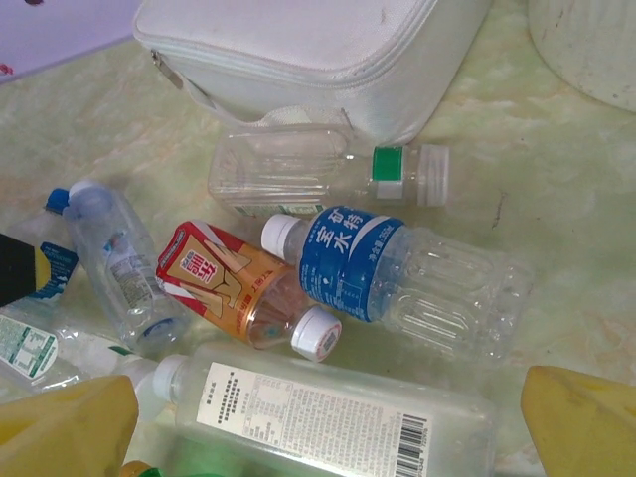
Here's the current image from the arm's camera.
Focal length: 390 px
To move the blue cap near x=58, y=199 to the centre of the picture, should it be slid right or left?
right
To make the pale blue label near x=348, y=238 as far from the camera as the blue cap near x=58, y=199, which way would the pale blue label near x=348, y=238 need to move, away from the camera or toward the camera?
away from the camera
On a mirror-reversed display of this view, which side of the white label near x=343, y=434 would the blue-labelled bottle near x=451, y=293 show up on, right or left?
left
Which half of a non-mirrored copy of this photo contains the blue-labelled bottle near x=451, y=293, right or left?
right
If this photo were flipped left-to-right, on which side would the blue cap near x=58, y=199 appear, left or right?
right
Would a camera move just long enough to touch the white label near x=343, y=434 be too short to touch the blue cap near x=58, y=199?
yes
